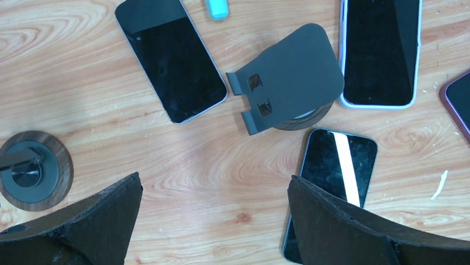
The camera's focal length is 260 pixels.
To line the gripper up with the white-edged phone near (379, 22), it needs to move 16.5 cm to the right.
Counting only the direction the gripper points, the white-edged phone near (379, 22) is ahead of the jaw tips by 18.3 cm.
